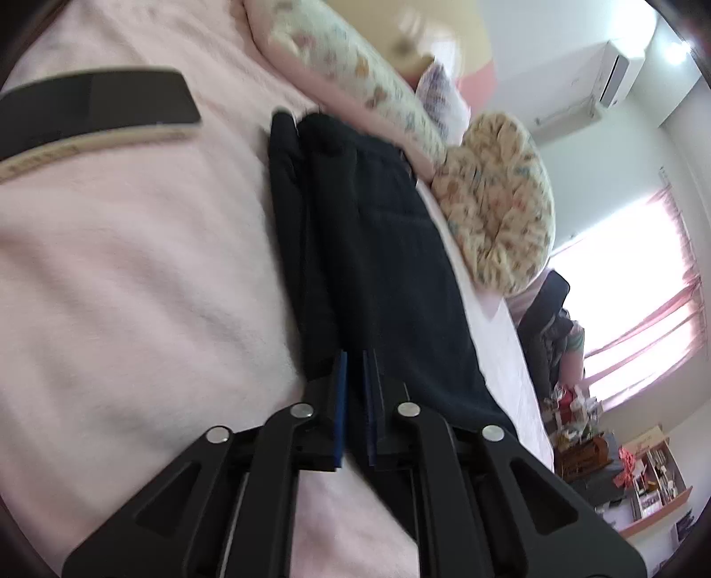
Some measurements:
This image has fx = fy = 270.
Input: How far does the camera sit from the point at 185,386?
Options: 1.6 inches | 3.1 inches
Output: 3.1 inches
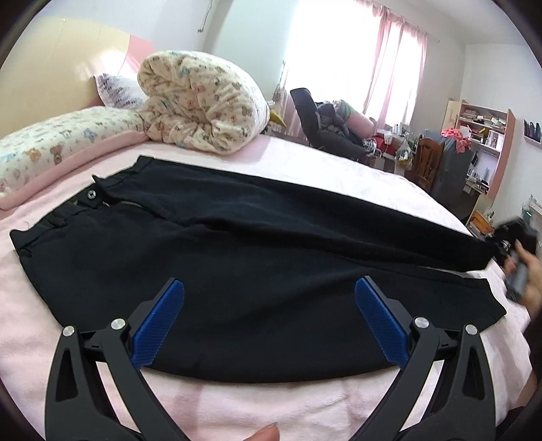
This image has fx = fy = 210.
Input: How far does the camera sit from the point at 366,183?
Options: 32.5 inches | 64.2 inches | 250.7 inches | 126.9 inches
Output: 32.5 inches
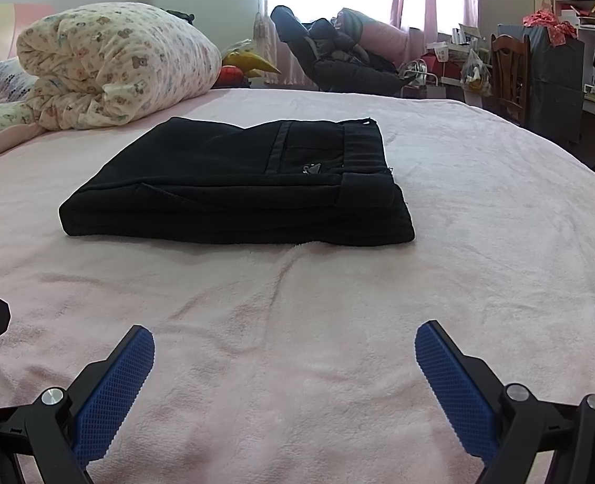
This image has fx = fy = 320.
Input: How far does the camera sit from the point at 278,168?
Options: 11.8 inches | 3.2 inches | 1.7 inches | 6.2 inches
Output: 11.8 inches
